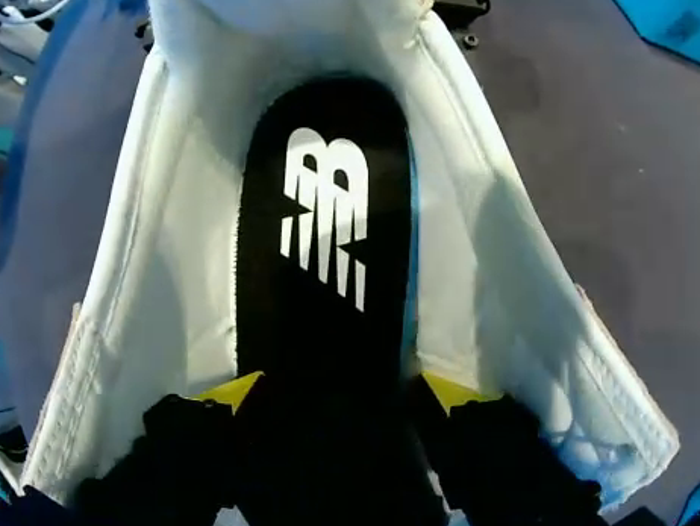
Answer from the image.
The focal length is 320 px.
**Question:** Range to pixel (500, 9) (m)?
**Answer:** About 0.139 m

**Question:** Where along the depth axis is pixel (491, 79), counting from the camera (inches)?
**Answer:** About 5.4 in

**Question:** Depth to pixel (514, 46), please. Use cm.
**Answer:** About 13.6 cm

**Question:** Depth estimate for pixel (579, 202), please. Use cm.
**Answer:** About 12.8 cm

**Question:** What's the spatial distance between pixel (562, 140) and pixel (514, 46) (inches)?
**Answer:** About 2.5 in

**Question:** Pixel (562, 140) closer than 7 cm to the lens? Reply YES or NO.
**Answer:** NO

